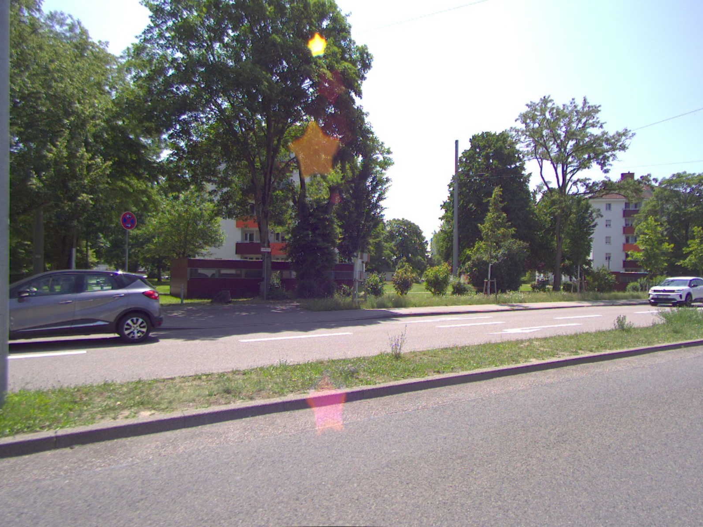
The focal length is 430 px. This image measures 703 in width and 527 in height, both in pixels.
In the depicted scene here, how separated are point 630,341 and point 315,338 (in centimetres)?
638

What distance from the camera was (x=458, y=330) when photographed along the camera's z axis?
11.1 metres

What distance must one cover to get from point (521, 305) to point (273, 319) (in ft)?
42.2

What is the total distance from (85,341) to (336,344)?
16.7ft

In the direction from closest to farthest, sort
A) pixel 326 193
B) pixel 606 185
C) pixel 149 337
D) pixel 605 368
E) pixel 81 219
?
pixel 605 368 < pixel 149 337 < pixel 81 219 < pixel 326 193 < pixel 606 185

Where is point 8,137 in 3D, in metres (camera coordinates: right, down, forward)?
(-11.95, -4.23, 14.73)

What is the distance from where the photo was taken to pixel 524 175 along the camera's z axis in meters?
39.0

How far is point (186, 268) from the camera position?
77.9 ft

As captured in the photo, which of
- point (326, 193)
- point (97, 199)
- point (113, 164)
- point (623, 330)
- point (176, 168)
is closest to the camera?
point (623, 330)

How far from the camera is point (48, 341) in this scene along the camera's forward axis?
8.25 m

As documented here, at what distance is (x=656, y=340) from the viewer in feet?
30.0

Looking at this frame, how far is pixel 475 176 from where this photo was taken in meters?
38.3

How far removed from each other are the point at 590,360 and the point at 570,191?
28.2 metres

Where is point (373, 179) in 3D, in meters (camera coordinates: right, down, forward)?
(0.96, -3.59, 19.39)

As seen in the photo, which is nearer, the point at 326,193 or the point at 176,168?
the point at 176,168

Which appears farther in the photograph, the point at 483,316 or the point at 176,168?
the point at 176,168

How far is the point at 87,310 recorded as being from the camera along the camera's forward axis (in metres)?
8.72

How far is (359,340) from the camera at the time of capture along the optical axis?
8.93 m

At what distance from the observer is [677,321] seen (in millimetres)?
12180

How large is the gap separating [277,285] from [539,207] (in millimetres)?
28490

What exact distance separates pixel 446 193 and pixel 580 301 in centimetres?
1869

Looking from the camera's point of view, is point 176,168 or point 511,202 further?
point 511,202

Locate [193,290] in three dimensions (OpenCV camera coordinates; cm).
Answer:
(-371, 61, 1003)
